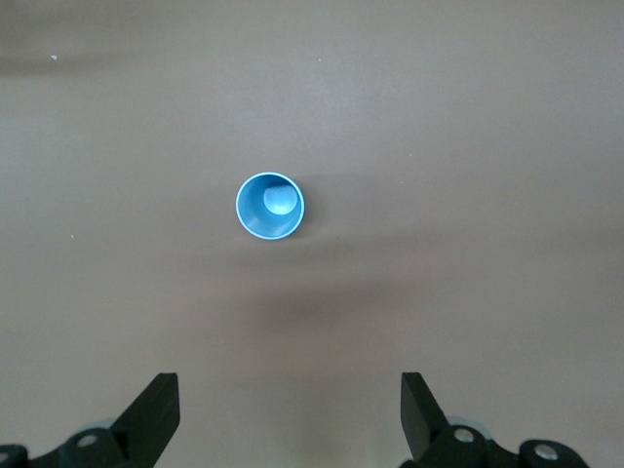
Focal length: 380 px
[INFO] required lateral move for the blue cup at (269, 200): left
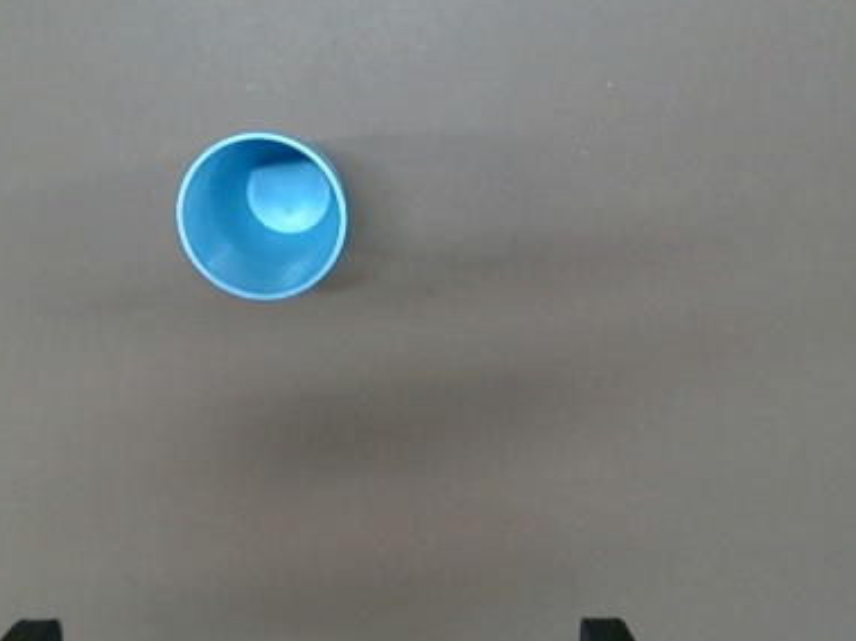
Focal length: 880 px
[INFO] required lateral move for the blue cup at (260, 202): left
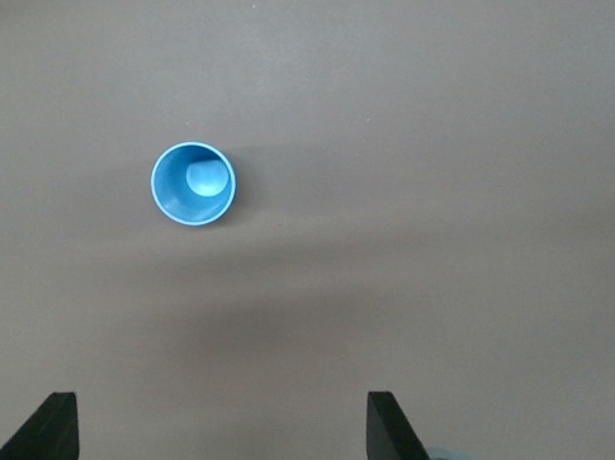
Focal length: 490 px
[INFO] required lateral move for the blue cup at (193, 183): left
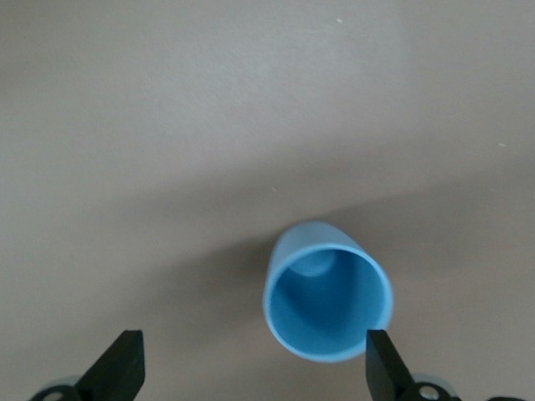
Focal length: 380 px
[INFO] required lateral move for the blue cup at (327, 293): right
